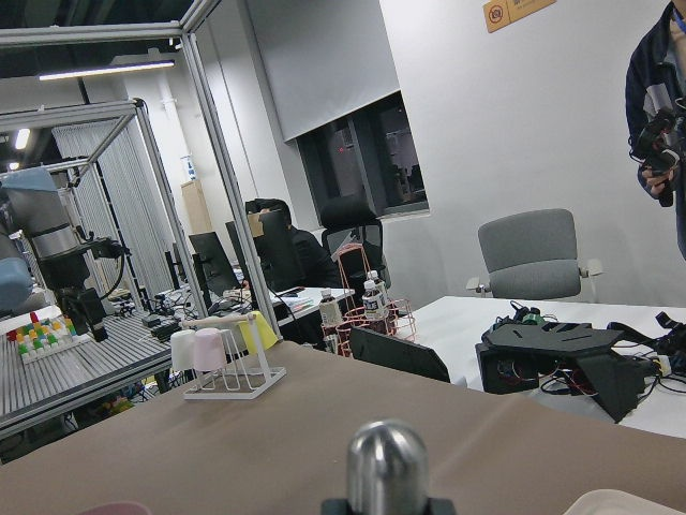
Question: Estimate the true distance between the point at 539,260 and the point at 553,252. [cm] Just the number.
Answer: 7.1

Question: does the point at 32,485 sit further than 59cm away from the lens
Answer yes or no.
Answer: Yes

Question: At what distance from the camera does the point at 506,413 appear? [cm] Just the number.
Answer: 76.2

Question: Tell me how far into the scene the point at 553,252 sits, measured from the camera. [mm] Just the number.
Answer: 2315

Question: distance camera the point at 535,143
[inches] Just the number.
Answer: 103.8

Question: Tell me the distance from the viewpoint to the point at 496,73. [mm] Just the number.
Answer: 2690

